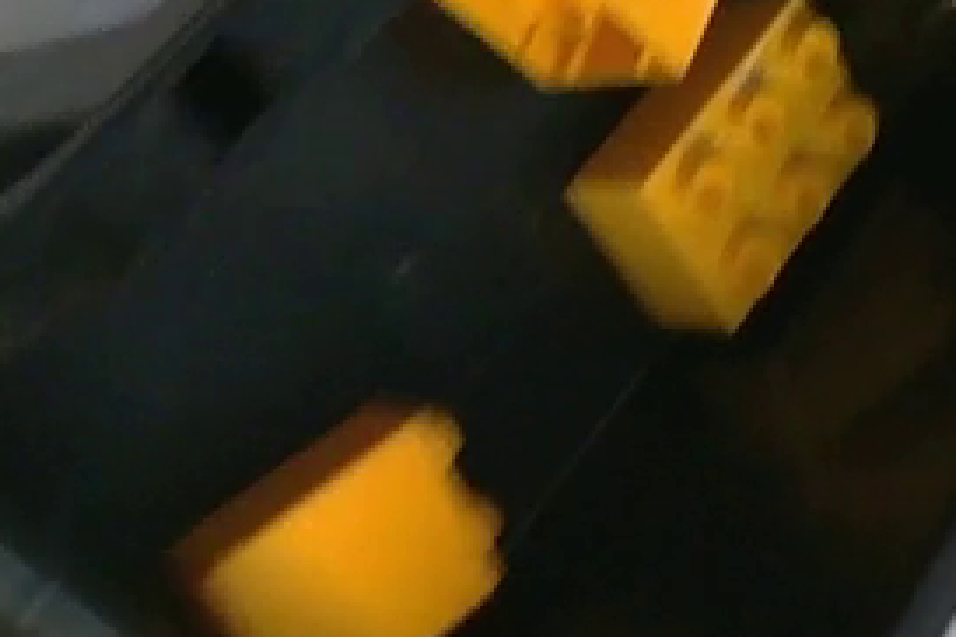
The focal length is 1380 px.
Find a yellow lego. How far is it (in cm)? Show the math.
Location: (730, 159)
Edge pixels: (628, 286), (836, 36)
Apparent size = √((836 - 628)² + (286 - 36)²) = 325 px
Physical size ≈ 5.4 cm
Distance = focal length × physical size / apparent size = 1380 × 5.4 / 325 = 22.9 cm
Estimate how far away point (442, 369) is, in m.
0.219
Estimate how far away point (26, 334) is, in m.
0.115
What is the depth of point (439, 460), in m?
0.201
